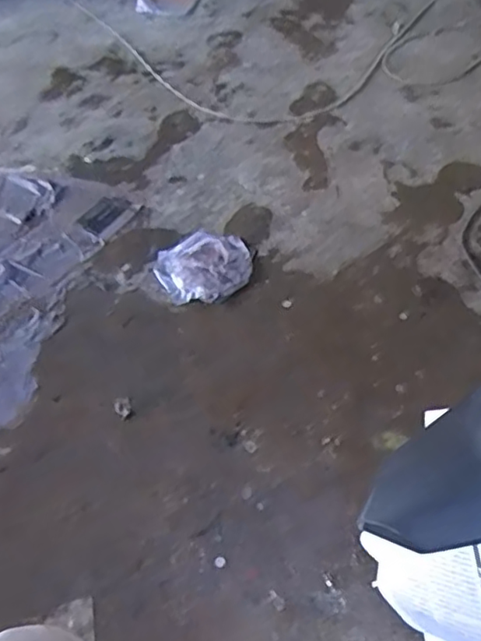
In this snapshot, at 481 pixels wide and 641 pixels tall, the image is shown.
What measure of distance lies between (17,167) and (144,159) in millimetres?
298

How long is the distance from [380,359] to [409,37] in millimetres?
1470

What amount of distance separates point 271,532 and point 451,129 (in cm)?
127.7

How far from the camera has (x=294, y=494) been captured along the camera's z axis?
0.948m

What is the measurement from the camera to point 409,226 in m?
1.407

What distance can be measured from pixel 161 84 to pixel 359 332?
39.31 inches

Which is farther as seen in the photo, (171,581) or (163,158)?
(163,158)

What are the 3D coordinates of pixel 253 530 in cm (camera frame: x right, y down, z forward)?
(1.9, 31.4, 90.0)

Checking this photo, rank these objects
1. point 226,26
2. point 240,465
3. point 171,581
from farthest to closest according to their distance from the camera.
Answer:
point 226,26 > point 240,465 > point 171,581

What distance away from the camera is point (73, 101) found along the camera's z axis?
5.802 feet

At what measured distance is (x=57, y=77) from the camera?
1825mm

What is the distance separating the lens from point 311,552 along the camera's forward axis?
877mm

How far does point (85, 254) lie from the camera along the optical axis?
135.2 cm

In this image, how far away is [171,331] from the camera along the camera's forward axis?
3.922 feet

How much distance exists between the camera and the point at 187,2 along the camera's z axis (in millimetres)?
2301

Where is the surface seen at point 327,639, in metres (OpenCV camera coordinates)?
(0.116, 0.428, 0.786)

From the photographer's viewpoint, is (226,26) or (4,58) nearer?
(4,58)

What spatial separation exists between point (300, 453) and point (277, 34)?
61.28 inches

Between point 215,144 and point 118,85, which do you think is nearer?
point 215,144

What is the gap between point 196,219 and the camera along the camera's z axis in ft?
4.692

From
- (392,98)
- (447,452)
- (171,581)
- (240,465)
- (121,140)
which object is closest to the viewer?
(447,452)

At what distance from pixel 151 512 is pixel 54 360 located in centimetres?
35.6

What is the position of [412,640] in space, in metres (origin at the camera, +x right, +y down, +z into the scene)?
(0.230, 0.429, 0.776)
